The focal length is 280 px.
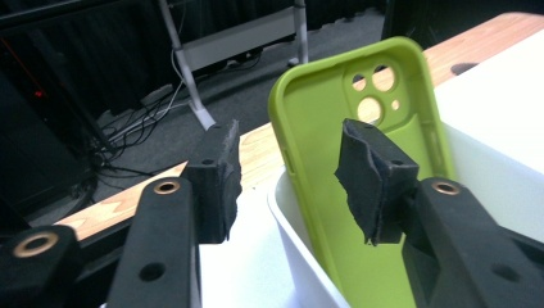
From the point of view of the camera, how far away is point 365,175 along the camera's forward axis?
0.286 ft

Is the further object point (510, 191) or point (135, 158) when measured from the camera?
point (135, 158)

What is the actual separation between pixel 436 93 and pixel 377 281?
0.871 feet

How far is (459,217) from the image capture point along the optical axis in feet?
0.205

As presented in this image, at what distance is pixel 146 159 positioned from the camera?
1.390 metres

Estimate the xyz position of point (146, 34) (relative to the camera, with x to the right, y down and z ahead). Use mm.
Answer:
(-719, -692, 1591)

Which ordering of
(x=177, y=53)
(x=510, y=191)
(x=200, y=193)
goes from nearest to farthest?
(x=200, y=193) < (x=510, y=191) < (x=177, y=53)

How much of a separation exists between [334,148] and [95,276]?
0.323ft

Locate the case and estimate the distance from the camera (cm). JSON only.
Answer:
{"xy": [321, 128], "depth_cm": 12.5}

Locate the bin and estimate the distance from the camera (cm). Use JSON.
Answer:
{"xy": [295, 245], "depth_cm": 10.0}

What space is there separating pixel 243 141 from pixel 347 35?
2.132 metres

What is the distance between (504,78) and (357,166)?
1.143ft

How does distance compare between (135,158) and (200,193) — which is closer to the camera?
(200,193)

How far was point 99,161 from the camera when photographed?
139.7 centimetres

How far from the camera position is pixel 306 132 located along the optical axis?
0.124 metres

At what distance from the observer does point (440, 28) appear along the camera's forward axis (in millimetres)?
1311

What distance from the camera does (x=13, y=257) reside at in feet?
0.172

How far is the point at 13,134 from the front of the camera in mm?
971

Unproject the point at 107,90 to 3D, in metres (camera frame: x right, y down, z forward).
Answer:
(-0.951, -0.369, 1.596)
